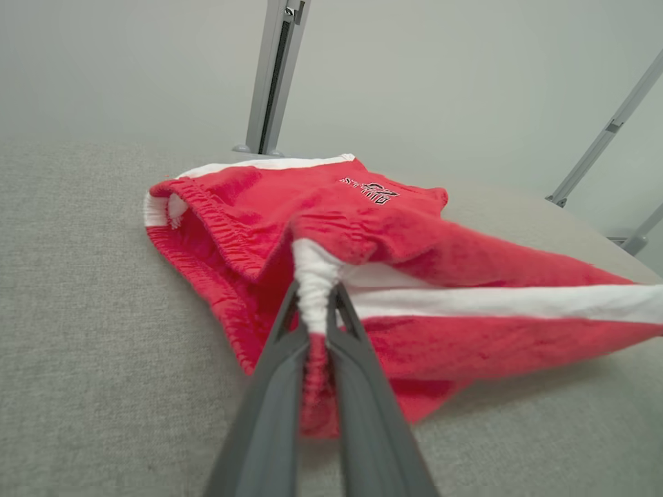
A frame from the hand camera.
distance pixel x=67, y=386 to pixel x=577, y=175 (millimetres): 1367
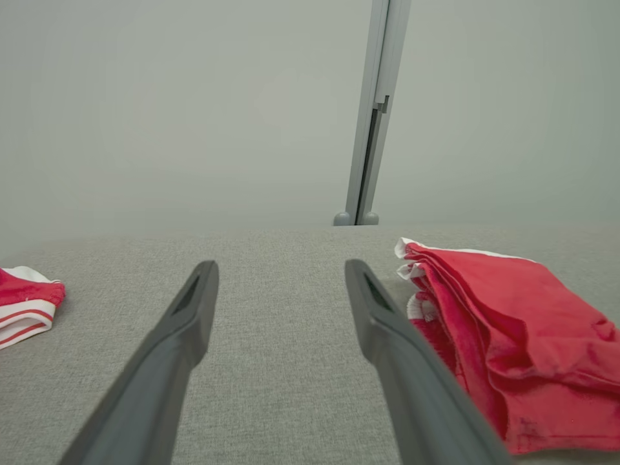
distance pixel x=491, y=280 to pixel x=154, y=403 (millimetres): 247
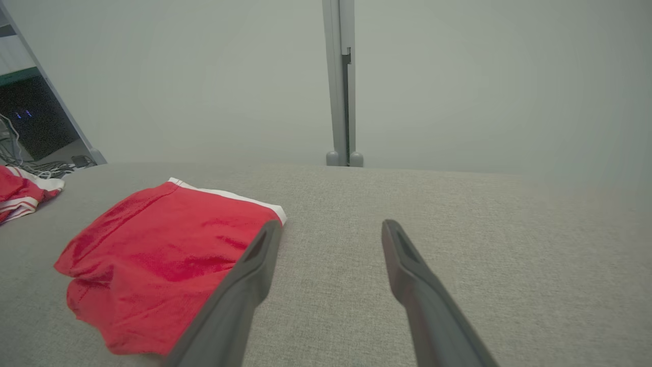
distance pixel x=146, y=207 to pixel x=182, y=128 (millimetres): 685
